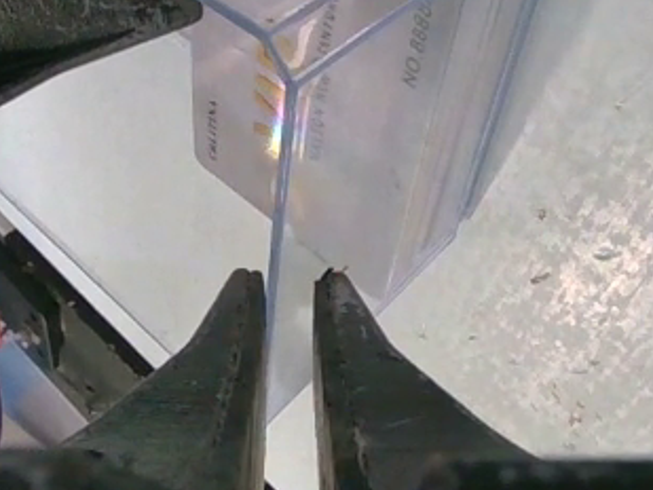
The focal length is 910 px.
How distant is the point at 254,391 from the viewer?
96mm

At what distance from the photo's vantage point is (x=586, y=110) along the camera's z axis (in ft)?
0.51

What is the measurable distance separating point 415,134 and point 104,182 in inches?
7.74

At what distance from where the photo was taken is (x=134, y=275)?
0.35m

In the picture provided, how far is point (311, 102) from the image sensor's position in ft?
0.52

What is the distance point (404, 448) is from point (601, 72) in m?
0.09

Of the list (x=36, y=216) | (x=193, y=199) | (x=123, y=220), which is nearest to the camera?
(x=193, y=199)

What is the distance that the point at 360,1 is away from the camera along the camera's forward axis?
13.4 centimetres

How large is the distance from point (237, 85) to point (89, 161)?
16.2 centimetres

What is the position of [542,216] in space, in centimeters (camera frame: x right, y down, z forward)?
(4.2, -0.6, 17.9)

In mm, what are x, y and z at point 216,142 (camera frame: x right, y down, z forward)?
(-23, -22, 188)

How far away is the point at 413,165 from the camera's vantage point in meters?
0.15

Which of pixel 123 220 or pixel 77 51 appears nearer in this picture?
pixel 77 51

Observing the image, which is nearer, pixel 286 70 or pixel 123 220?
pixel 286 70

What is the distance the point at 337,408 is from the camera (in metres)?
0.09

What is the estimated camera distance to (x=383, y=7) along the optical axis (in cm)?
13.1

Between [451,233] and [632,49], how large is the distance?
6.2 centimetres

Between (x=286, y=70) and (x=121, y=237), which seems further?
(x=121, y=237)

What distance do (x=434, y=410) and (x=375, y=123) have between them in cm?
7.0

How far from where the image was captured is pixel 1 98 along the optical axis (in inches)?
6.14

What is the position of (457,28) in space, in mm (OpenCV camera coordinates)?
(19, -31, 130)

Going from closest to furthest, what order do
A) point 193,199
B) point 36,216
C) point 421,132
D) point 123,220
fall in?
1. point 421,132
2. point 193,199
3. point 123,220
4. point 36,216

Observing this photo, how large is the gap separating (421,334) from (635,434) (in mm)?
57
